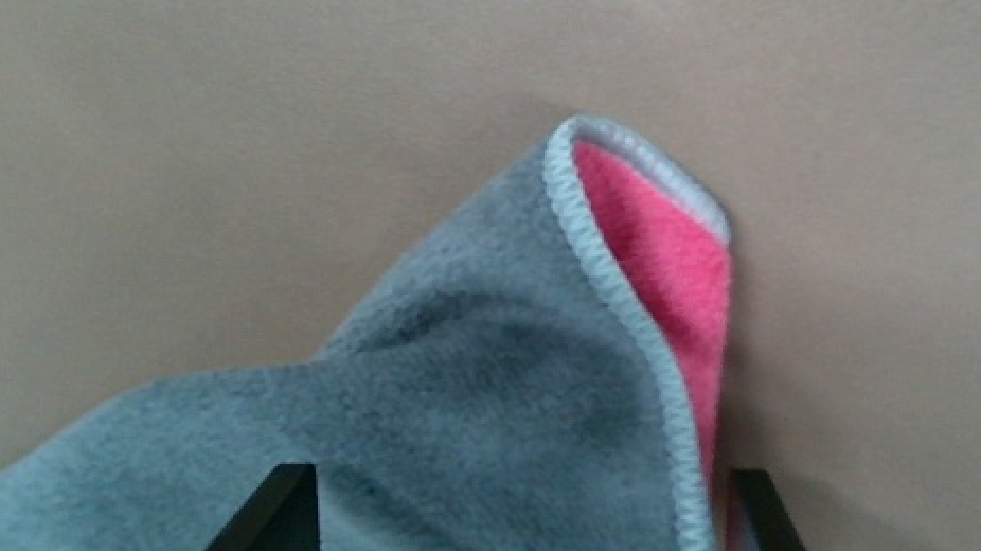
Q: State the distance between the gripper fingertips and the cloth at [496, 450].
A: roughly 1.5 centimetres
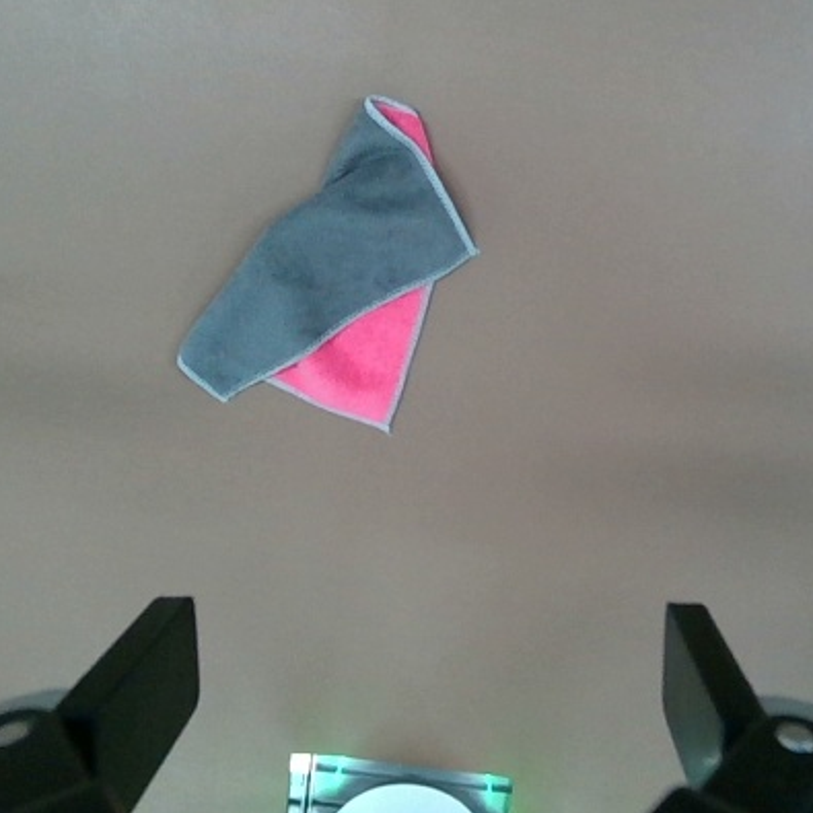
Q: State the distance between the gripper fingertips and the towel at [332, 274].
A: roughly 44.9 centimetres
